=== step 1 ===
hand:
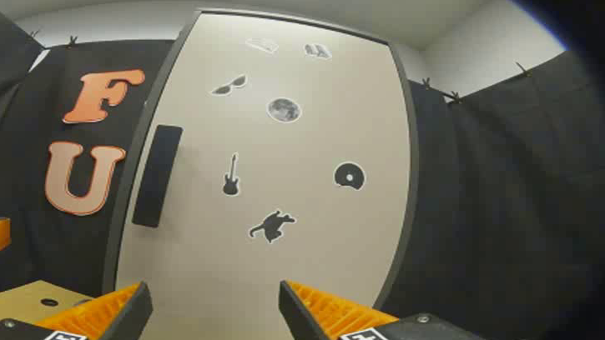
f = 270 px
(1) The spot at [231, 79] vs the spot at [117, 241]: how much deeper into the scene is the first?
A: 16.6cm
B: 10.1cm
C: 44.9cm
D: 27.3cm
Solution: B
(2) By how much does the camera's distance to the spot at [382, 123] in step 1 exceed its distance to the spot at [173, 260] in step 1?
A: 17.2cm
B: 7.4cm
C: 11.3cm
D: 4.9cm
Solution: C
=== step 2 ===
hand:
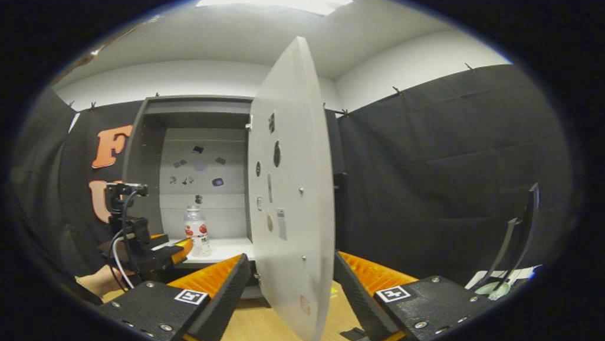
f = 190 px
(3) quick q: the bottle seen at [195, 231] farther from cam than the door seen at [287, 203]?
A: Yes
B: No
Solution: A
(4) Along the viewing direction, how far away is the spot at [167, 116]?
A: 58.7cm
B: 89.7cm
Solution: A
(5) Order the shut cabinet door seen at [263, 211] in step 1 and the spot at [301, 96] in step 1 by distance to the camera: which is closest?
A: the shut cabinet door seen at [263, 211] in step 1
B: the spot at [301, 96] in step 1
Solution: A
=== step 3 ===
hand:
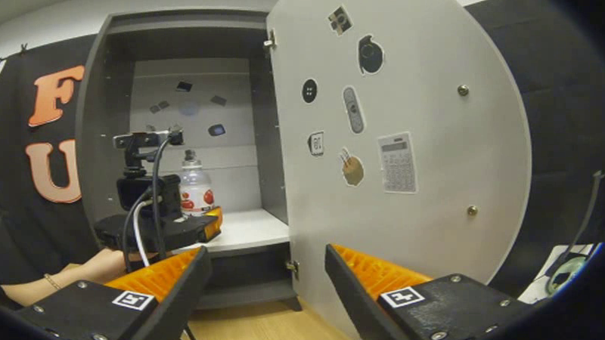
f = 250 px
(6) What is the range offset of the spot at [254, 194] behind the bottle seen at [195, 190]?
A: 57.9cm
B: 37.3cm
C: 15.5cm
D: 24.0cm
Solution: B
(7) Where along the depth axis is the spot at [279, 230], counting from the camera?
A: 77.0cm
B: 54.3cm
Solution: B
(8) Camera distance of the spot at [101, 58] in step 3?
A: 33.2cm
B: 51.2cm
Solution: A
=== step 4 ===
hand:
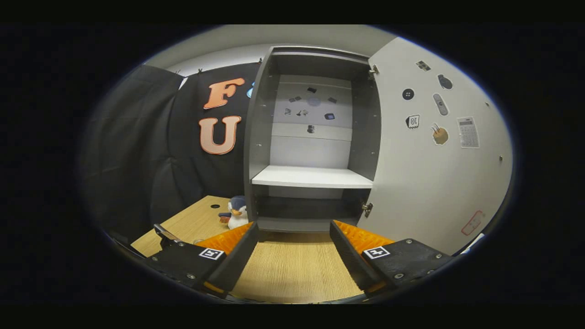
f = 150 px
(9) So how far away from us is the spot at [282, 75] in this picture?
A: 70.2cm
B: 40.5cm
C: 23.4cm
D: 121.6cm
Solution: A
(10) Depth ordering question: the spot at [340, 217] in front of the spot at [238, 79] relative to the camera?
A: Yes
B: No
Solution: A
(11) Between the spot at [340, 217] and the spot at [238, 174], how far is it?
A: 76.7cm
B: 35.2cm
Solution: A
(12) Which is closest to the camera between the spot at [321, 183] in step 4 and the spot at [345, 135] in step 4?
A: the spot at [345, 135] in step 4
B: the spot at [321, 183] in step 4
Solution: B
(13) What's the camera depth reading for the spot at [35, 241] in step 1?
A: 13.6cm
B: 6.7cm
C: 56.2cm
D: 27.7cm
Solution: C
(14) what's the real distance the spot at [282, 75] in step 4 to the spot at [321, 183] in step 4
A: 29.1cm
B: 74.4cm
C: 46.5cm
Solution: B
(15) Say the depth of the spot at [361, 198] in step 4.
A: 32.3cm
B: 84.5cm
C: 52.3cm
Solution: C
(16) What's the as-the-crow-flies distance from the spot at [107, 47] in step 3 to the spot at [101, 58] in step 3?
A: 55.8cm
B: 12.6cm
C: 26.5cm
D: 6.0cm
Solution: D
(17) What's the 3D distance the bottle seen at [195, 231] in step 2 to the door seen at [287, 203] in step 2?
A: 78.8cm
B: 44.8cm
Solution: B
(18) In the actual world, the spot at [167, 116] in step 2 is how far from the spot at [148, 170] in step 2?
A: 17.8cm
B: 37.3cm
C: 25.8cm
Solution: C
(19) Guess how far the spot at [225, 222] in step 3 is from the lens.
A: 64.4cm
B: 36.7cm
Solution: A
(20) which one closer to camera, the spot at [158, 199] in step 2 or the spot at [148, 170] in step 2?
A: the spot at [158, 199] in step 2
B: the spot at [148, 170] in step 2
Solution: B
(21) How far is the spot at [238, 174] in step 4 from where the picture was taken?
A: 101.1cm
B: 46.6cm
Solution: A
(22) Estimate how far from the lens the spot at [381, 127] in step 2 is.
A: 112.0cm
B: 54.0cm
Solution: A
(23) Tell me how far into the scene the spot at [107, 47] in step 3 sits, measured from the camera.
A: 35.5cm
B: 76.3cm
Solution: A
